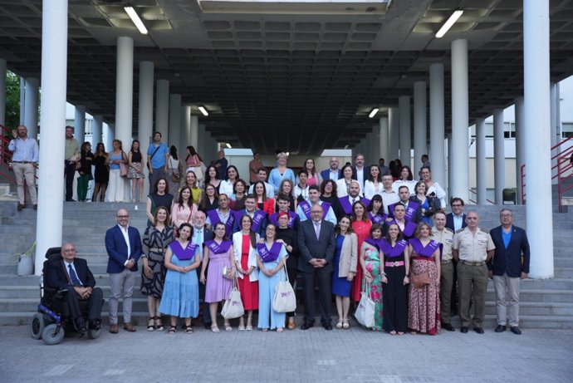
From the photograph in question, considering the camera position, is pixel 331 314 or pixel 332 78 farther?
pixel 332 78

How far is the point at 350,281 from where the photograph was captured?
364 inches

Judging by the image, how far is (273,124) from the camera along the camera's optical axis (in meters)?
34.0

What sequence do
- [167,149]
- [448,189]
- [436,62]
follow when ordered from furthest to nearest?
1. [448,189]
2. [436,62]
3. [167,149]

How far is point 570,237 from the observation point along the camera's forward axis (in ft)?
40.5

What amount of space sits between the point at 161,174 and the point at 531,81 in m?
9.04

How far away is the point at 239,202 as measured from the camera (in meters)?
10.3

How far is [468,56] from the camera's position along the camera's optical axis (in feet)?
64.6

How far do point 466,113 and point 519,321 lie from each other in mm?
9275

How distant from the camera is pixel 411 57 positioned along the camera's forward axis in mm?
19750

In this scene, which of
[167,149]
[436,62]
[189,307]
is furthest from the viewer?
[436,62]

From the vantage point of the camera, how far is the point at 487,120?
45906mm

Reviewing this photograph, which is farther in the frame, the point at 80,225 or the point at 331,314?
the point at 80,225

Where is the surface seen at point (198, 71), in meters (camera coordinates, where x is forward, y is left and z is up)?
(22.02, 3.15, 4.32)

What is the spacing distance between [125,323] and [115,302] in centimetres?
36

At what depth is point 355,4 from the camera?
14734 mm

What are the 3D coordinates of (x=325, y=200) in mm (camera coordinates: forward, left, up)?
(10359, -666, -154)

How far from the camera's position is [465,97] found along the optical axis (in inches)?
688

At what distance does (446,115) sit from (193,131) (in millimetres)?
12904

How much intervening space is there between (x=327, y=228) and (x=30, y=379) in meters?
4.59

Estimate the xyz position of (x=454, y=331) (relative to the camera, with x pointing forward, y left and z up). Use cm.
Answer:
(914, -251, -208)

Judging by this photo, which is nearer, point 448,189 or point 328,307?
point 328,307

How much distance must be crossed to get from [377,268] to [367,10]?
8156mm
